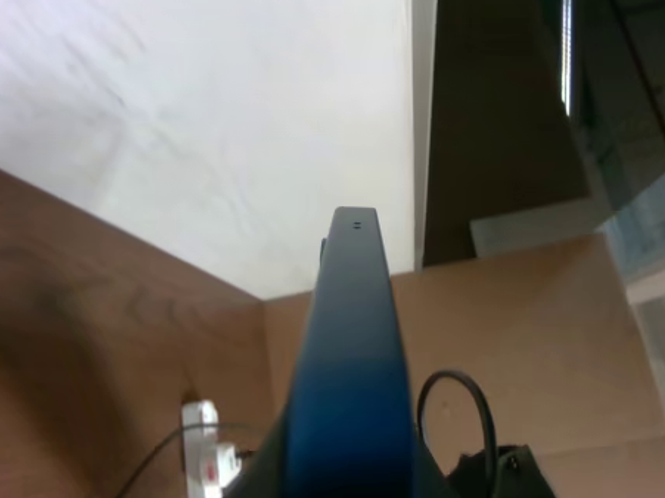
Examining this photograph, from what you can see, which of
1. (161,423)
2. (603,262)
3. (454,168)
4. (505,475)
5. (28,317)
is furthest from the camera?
(603,262)

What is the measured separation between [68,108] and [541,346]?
0.921 metres

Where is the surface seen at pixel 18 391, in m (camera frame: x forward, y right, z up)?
(0.385, -0.249, -0.113)

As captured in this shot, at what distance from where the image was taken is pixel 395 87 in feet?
1.258

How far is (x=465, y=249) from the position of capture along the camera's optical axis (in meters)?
1.053

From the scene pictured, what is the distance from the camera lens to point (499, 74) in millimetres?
569

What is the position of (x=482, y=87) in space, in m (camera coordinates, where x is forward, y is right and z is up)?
(0.581, 0.185, 0.199)

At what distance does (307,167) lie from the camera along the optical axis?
1.633 feet

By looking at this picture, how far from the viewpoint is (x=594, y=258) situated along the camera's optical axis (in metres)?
0.985

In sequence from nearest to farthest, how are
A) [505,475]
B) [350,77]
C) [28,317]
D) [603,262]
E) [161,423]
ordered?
[505,475], [350,77], [28,317], [161,423], [603,262]

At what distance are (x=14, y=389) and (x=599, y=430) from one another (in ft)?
3.144

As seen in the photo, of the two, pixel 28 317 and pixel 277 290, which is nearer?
pixel 28 317

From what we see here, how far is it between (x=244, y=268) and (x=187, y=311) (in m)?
0.141

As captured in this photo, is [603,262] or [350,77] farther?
[603,262]

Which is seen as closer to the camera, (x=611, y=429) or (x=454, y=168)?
(x=454, y=168)

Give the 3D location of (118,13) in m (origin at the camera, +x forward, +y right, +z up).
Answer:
(0.274, -0.122, 0.134)

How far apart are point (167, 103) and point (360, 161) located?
0.685 feet

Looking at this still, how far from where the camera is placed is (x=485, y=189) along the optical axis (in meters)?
0.908

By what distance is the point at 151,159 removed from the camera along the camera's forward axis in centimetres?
43.3

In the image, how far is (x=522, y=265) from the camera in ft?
3.319

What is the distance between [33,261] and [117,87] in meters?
0.192

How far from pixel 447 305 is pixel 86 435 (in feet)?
2.440

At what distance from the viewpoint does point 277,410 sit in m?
1.047
